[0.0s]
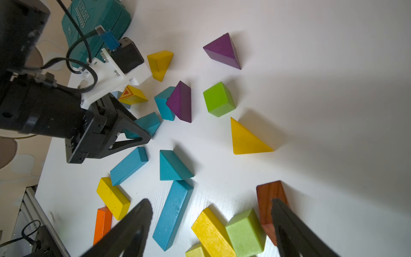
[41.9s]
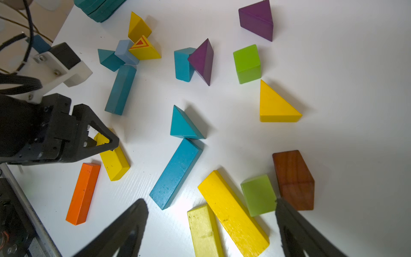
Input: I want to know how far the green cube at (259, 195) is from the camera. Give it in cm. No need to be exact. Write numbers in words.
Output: fifteen centimetres
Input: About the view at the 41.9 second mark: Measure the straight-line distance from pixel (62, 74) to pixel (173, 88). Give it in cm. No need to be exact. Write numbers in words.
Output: fifteen centimetres
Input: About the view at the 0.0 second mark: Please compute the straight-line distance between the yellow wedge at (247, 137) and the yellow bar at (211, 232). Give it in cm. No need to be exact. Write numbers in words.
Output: twelve centimetres
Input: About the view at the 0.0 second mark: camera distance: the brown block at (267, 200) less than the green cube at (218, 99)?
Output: yes
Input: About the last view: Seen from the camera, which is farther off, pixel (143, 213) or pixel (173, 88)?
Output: pixel (173, 88)
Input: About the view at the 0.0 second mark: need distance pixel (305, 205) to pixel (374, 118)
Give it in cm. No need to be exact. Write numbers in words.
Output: ten centimetres
